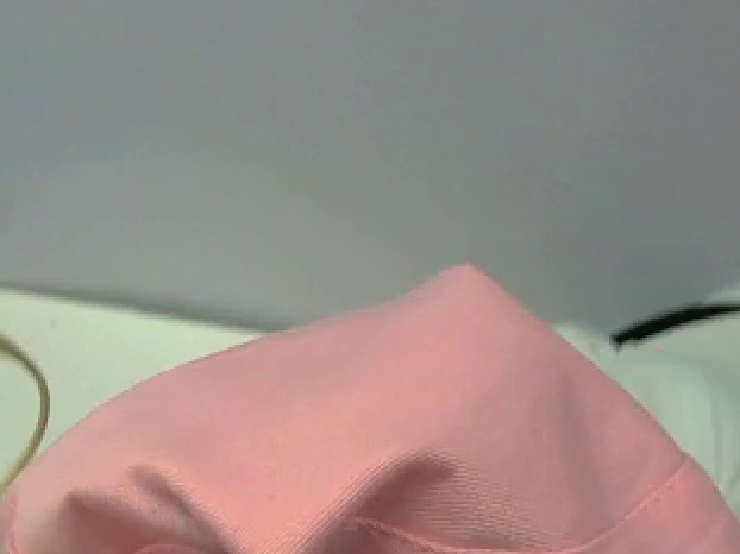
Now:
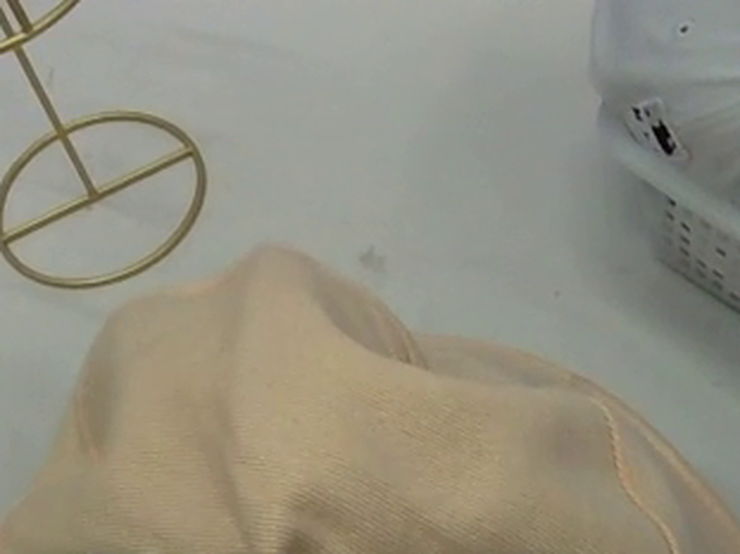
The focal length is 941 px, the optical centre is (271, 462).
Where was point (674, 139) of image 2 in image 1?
out of view
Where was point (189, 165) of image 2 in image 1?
out of view
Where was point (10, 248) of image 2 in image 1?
out of view
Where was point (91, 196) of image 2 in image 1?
out of view
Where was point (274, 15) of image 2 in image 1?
hidden
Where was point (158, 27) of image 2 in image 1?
hidden
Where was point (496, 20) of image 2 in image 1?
hidden
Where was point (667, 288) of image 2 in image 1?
out of view
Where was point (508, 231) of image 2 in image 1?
out of view
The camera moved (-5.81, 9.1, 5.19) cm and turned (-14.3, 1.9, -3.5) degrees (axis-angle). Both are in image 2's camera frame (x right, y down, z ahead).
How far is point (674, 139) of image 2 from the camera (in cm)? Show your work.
Match in image 1: out of view, so can't triangulate
Depth by eye ~ 39.7 cm
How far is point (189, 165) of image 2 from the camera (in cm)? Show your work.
Match in image 1: out of view, so can't triangulate
Depth by eye ~ 61.6 cm
